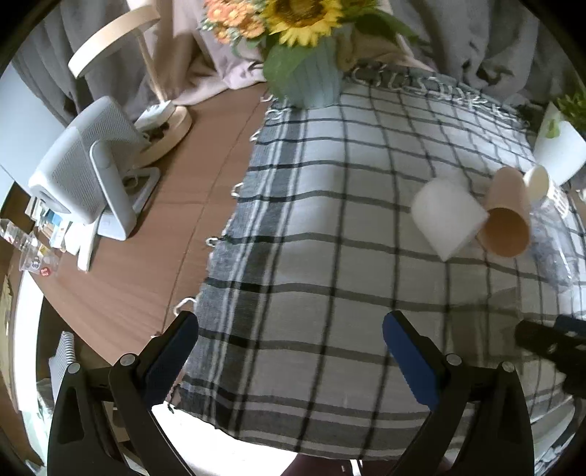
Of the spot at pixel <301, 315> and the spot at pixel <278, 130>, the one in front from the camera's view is the spot at pixel <301, 315>.
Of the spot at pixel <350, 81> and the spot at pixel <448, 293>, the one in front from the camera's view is the spot at pixel <448, 293>.
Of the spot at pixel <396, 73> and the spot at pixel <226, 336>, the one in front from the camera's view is the spot at pixel <226, 336>.
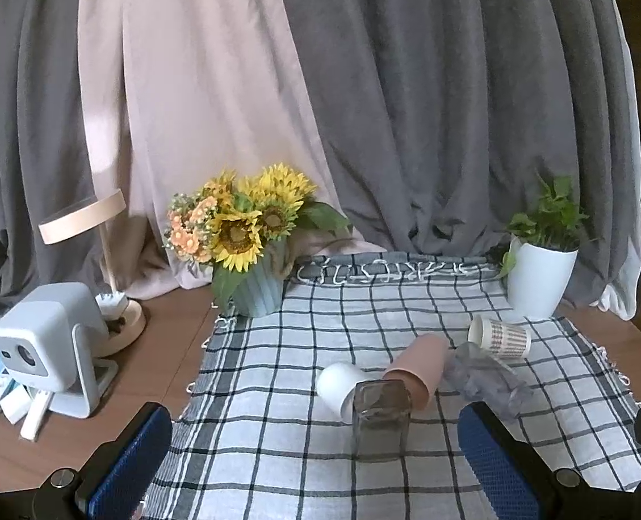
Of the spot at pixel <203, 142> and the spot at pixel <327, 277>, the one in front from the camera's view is the spot at pixel <203, 142>.
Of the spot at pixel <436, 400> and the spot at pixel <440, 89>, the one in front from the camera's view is the spot at pixel <436, 400>.
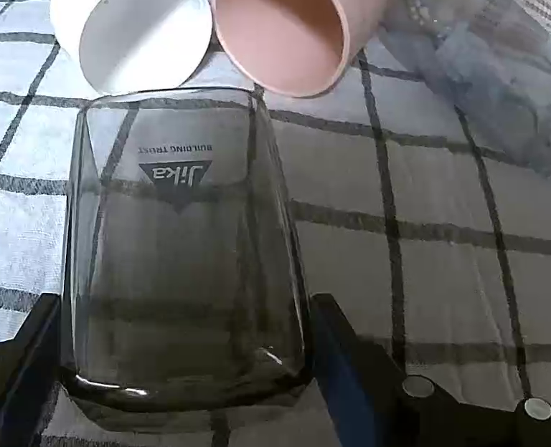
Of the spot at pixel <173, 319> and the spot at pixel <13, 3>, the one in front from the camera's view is the spot at pixel <173, 319>.
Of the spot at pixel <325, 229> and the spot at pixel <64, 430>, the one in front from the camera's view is the spot at pixel <64, 430>.
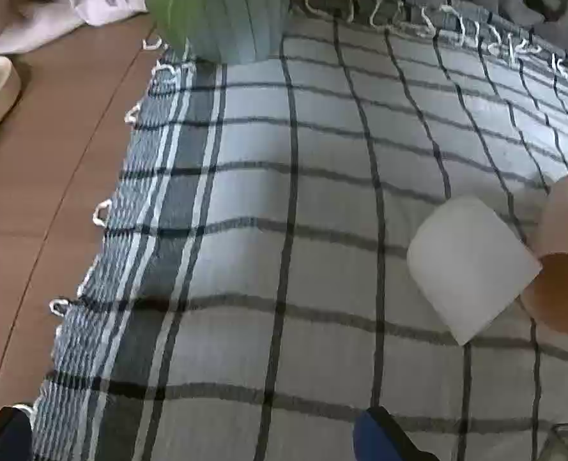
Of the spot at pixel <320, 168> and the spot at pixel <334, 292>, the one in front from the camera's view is the spot at pixel <334, 292>.
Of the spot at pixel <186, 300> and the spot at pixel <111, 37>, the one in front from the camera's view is the spot at pixel <186, 300>.
